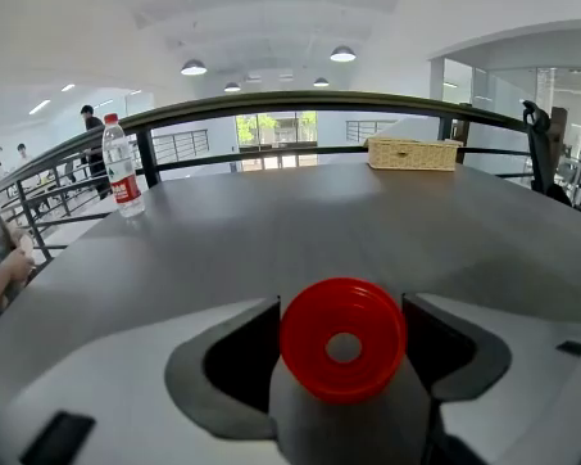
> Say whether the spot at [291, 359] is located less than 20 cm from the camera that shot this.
yes
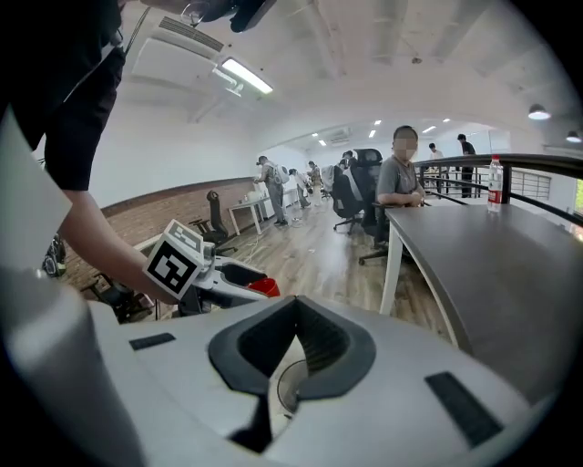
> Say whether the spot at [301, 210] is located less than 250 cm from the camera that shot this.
no
